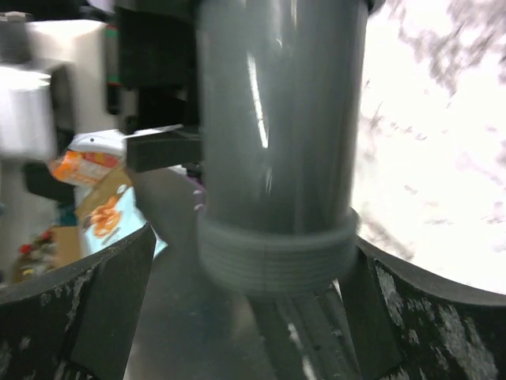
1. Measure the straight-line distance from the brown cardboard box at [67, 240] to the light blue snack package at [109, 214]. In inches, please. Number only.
54.2
